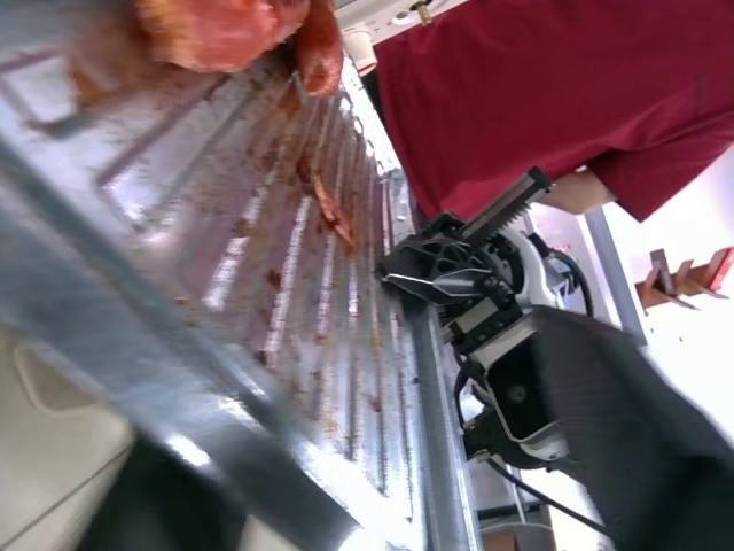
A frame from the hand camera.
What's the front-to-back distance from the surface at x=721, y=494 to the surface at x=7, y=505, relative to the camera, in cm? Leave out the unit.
5.9
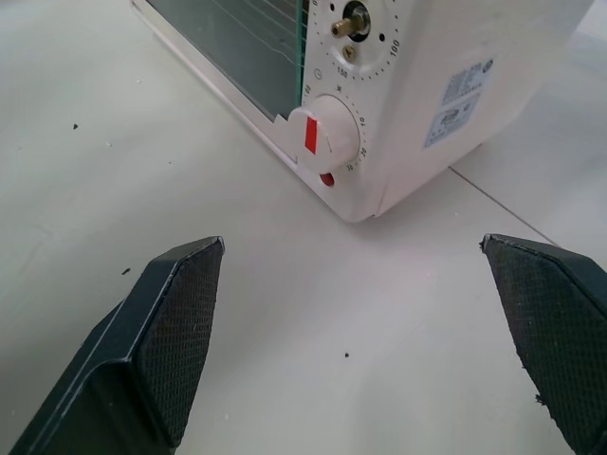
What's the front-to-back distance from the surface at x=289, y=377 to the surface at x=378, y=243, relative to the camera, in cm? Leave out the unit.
5.4
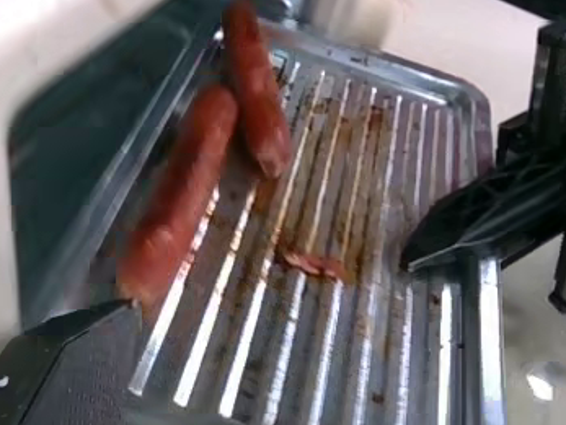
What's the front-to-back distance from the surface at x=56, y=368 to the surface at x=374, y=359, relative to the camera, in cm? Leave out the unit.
12.4
